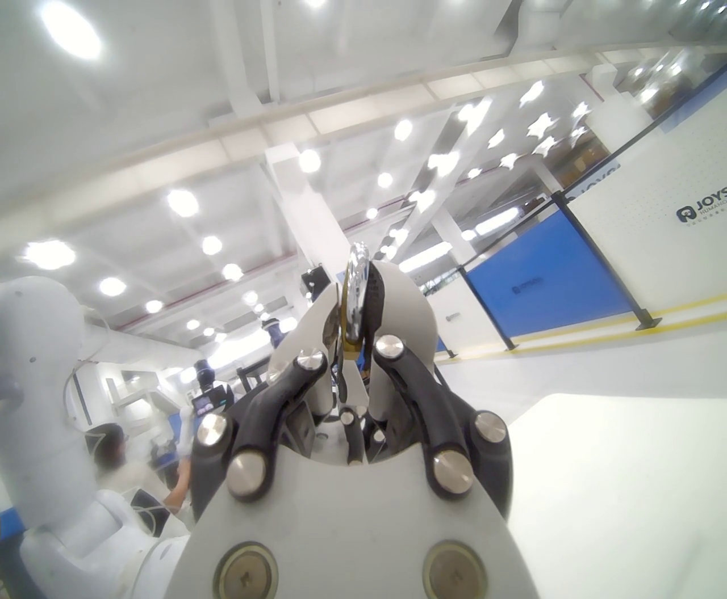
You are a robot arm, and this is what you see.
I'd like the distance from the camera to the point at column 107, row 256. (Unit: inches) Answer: roughly 185.7 in
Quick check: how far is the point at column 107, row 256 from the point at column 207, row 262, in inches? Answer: roughly 72.5 in
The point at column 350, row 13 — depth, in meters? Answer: roughly 3.807 m
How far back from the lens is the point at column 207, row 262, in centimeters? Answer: roughly 623.4 cm
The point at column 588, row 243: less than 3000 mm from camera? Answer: yes
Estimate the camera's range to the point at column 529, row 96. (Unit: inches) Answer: roughly 243.7 in
